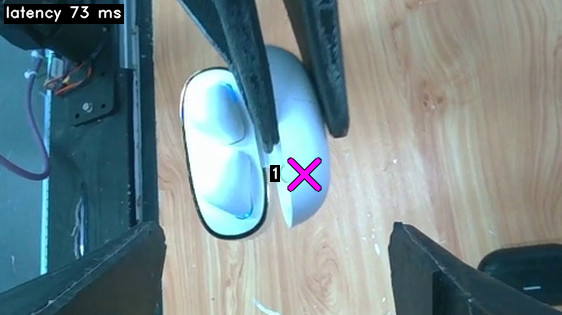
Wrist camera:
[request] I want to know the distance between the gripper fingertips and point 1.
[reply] Approx. 31 mm.
